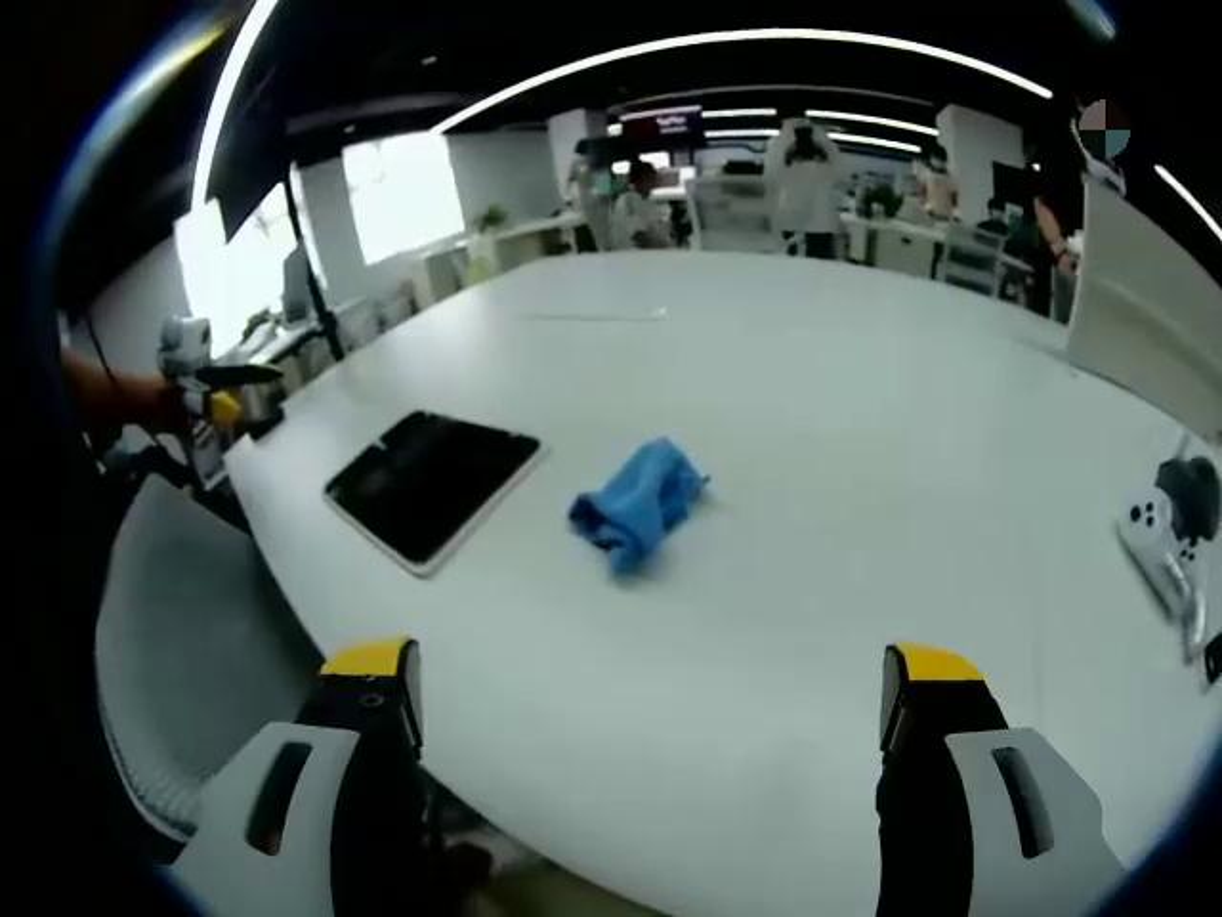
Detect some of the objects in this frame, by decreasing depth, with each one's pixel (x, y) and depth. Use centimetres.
- green potted plant: [493, 218]; 400.4 cm
- green potted plant: [884, 195]; 214.4 cm
- black monitor: [678, 127]; 212.5 cm
- gray chair: [726, 213]; 168.2 cm
- black tablet: [417, 490]; 32.6 cm
- blue cloth: [655, 490]; 26.2 cm

